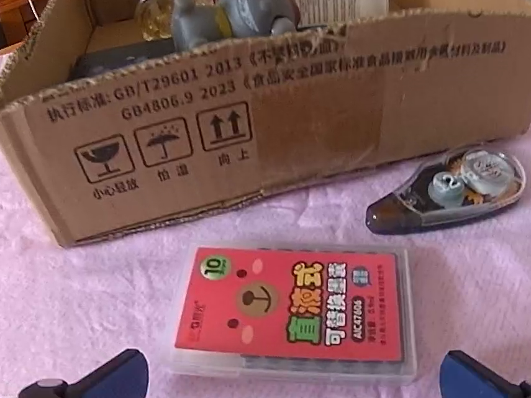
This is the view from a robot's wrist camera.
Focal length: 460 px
**Question:** Pushing it away from the image centre, which direction does the wooden nightstand at (x=11, y=9) go: right or left?
**Answer:** left

**Question:** Claim one: the wooden nightstand at (x=11, y=9) sits left of the red label at (x=263, y=303). Claim two: the wooden nightstand at (x=11, y=9) sits right of the red label at (x=263, y=303). Which claim is false, the second claim or the first claim?
**Answer:** the second claim

**Question:** Calling sorted(objects, key=lambda o: o.y) on pixel coordinates with y pointing down, which is first, the red label at (x=263, y=303) or the wooden nightstand at (x=11, y=9)?
**Answer:** the wooden nightstand

**Question:** Suppose a person claims the wooden nightstand at (x=11, y=9) is closer to the lens than the red label at (x=263, y=303). Is that person right or wrong?
**Answer:** wrong

**Question:** If the wooden nightstand at (x=11, y=9) and the red label at (x=263, y=303) were lined up directly in front of the lens without changing how far each is from it, which would be at least partly hidden, the wooden nightstand at (x=11, y=9) or the red label at (x=263, y=303)?
**Answer:** the wooden nightstand

